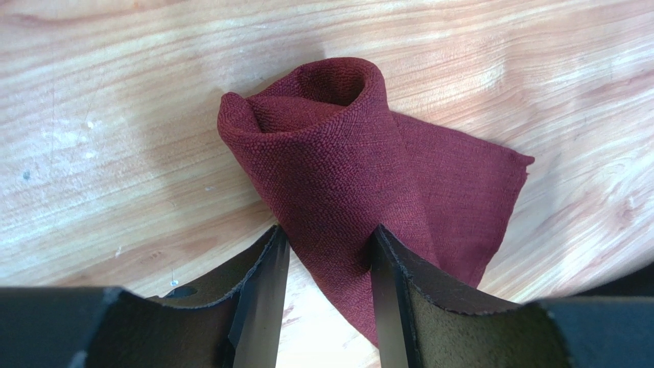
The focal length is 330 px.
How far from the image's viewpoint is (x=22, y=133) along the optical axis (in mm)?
103

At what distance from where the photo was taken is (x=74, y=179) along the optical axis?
0.113 metres

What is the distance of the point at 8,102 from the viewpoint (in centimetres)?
10.0

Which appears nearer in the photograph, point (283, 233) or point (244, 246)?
point (283, 233)

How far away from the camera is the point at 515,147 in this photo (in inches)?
8.49

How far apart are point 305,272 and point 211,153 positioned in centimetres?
7.9

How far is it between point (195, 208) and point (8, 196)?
0.058m

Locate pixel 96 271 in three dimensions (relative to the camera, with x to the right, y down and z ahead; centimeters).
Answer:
(-9.0, 3.2, 12.6)

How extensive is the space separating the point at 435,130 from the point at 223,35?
113 millimetres

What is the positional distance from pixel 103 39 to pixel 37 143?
4.0 cm

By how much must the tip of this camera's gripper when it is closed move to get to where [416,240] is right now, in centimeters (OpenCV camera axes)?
(4.4, 0.8, 2.0)

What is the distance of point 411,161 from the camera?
175 millimetres

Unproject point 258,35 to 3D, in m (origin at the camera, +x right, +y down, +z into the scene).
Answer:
(-0.028, -0.057, 0.125)

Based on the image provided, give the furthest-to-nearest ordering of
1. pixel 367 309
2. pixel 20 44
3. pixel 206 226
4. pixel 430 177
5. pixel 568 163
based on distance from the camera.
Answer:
pixel 568 163
pixel 430 177
pixel 367 309
pixel 206 226
pixel 20 44

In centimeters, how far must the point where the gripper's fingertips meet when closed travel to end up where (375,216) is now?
2.3

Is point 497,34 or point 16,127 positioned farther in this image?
point 497,34

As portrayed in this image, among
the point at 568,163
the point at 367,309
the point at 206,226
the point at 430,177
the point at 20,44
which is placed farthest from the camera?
the point at 568,163

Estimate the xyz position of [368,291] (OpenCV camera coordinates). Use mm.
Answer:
(17, 48, 154)

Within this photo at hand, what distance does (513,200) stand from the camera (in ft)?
0.732

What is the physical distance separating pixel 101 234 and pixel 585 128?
0.309 m

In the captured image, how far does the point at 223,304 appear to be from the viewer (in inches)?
2.43

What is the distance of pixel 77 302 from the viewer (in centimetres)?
3.3

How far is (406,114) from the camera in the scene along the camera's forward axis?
0.167 meters

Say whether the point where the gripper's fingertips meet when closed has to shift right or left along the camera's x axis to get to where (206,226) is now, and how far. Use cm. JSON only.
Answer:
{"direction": "left", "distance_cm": 5.2}

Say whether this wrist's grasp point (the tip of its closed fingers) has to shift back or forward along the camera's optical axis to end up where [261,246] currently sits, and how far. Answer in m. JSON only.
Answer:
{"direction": "back", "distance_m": 0.040}

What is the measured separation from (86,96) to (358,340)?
188 mm

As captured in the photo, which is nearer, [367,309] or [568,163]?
[367,309]
